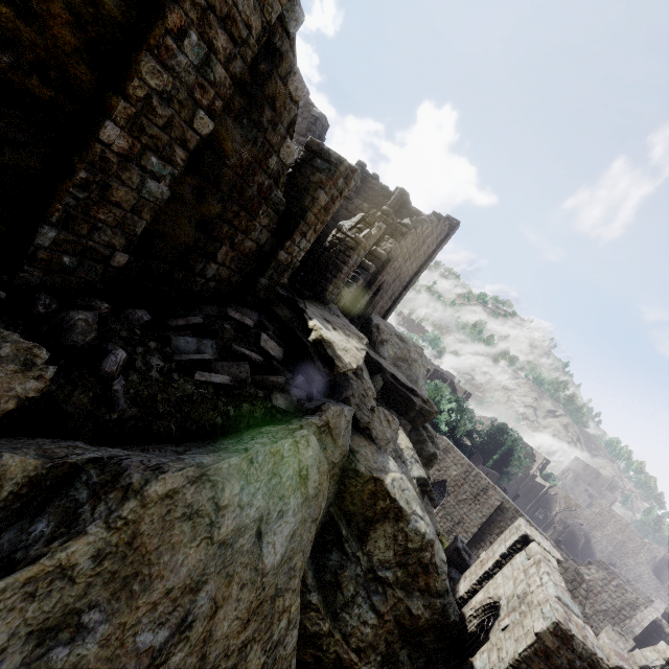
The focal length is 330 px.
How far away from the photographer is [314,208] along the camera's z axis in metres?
9.47

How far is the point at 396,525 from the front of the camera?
902 cm

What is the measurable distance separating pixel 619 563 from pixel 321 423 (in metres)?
88.7

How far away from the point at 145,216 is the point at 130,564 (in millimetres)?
5001

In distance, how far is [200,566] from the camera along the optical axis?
4.28 m

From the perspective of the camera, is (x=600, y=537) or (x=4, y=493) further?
(x=600, y=537)

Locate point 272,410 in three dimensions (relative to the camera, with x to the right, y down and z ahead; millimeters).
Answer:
(-1445, 1760, 7770)

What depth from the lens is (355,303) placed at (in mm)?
19031

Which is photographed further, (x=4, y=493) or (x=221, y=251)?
(x=221, y=251)

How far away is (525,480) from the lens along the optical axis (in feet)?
245

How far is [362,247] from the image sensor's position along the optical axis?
14.0 m

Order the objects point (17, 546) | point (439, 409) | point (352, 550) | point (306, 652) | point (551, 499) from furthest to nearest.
point (551, 499) > point (439, 409) > point (352, 550) > point (306, 652) > point (17, 546)

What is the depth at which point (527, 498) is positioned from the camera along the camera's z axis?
75.5 metres

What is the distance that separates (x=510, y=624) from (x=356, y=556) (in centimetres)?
471

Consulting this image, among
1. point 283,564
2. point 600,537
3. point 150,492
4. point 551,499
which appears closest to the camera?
point 150,492

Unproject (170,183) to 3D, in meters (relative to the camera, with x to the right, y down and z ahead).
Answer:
(-2.74, -2.53, 5.61)

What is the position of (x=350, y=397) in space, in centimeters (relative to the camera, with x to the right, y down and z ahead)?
(56, 220, 1166)

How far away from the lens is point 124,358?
5258 millimetres

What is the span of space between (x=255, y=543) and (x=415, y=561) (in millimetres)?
5850

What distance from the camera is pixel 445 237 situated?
88.7ft

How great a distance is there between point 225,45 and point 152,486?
240 inches

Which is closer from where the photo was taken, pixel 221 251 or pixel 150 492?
pixel 150 492

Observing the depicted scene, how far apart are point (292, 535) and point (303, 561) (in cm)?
99
